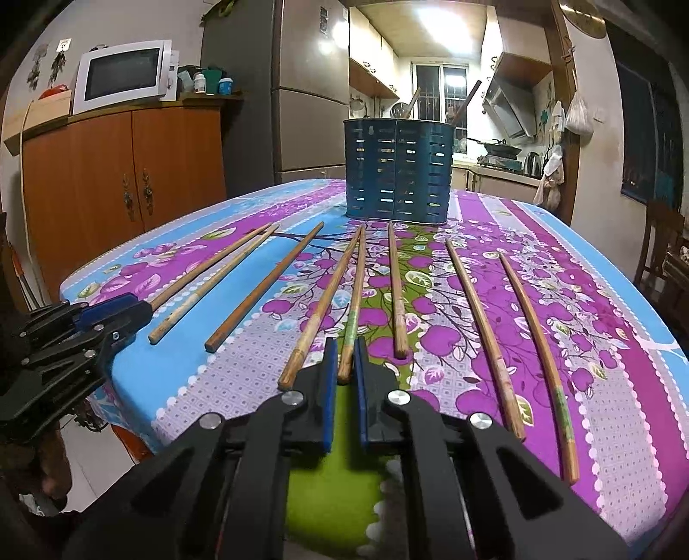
Estimate depth: point [299, 176]. Measure in centimeters.
102.5 cm

Pick the farther one: point [367, 272] or point [561, 176].
Point [561, 176]

is point [478, 417] further away than 4 cm from cam
(yes/no)
Yes

what is distance of point [196, 354] to the camera
Measure in centimeters.
13.0 cm

Between point [215, 414] and point [435, 378], what's closest to the camera?
Point [215, 414]

What's the spatial distance between point [478, 417] and point [299, 176] in centimeters?
110.3 cm

